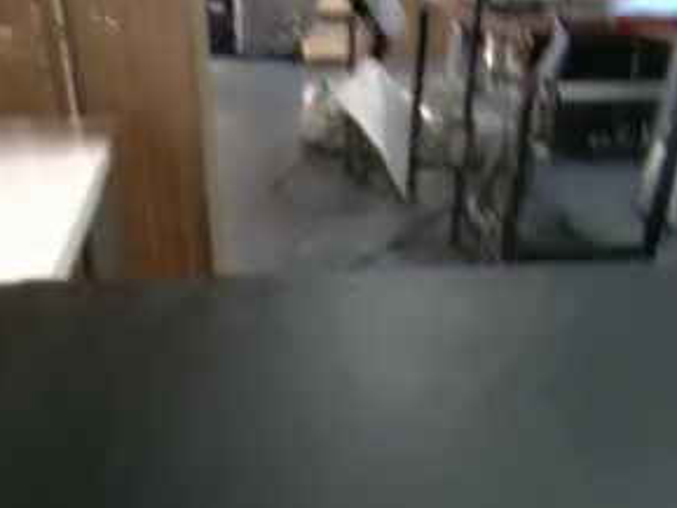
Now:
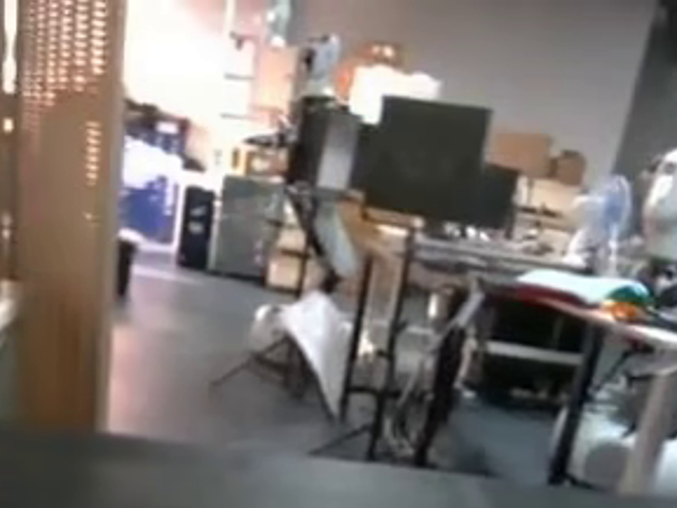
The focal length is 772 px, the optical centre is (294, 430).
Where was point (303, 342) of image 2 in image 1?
[363, 122]
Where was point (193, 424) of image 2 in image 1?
[257, 232]
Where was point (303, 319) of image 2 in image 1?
[360, 95]
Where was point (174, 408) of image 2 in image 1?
[240, 216]
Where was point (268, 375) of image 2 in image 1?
[328, 165]
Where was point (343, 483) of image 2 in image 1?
[529, 292]
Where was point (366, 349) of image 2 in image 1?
[427, 118]
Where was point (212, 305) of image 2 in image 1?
[250, 94]
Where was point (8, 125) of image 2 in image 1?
out of view
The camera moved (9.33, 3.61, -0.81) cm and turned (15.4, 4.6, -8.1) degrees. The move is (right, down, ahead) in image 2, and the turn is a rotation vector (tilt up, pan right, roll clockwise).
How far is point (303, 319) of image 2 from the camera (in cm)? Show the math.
Same point in image 1: (360, 95)
Lens distortion: small
Without the rotation = (360, 95) rotated by (-15.4, -4.6, 8.1) degrees = (324, 328)
Parallax in x = 324 − 303 = 21 px
Pixels from centre = 324 − 294 = 30 px
Depth = (focal length × move right − pixels from centre × move ahead) / parallax = (772 × 9.33 − 30 × (-0.81)) / 21 = (7202.76 − (-24.3)) / 21 = 7227.06 / 21 = 344.1 cm
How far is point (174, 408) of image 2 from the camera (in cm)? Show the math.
Same point in image 1: (240, 216)
Lens distortion: small
Without the rotation = (240, 216) rotated by (-15.4, -4.6, 8.1) degrees = (196, 418)
Parallax in x = 196 − 174 = 22 px
Pixels from centre = 196 − 294 = -98 px
Depth = (focal length × move right − pixels from centre × move ahead) / parallax = (772 × 9.33 − (-98) × (-0.81)) / 22 = (7202.76 − 79.38) / 22 = 7123.38 / 22 = 323.8 cm
